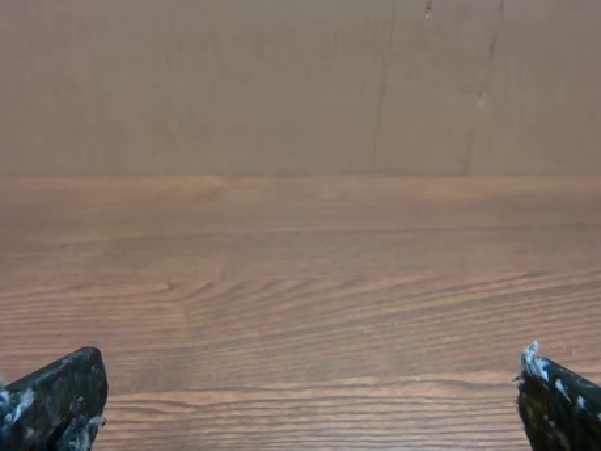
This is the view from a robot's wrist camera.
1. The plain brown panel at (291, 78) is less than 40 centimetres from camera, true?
no
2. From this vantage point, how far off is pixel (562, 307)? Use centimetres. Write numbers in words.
thirty-eight centimetres
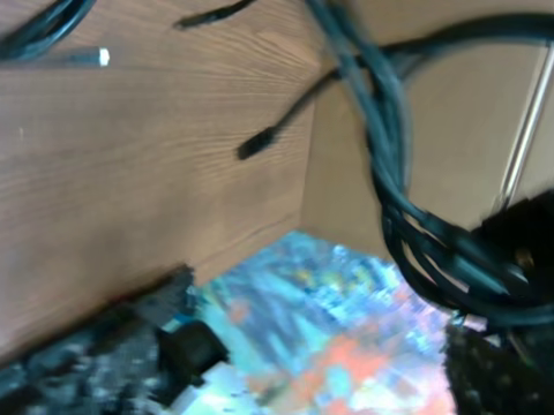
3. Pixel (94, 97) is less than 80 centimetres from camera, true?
yes
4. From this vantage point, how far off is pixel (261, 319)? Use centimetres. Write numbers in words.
one hundred thirteen centimetres
